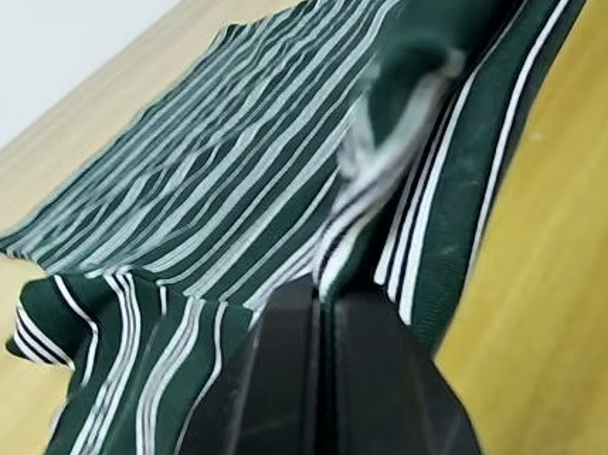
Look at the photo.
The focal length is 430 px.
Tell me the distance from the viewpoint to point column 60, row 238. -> Roughly 0.320 meters.
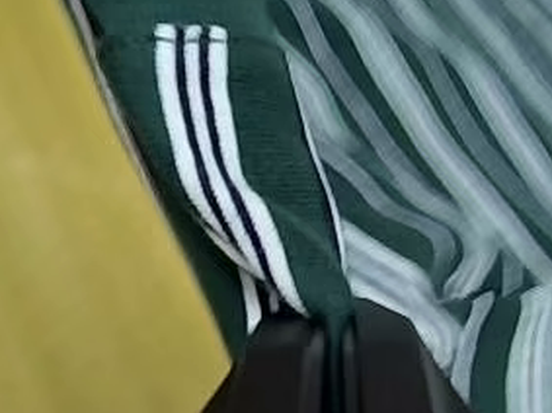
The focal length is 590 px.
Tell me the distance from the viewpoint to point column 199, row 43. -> Roughly 0.150 meters.
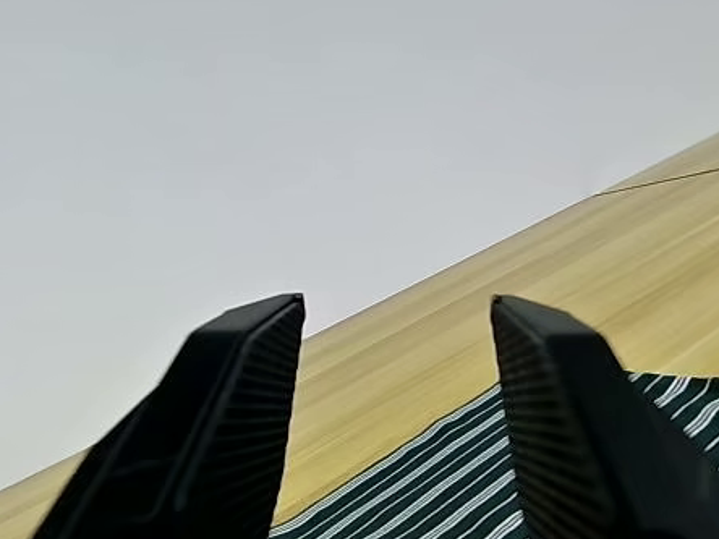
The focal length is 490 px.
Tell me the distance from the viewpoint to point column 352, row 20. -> Roughly 0.692 meters.
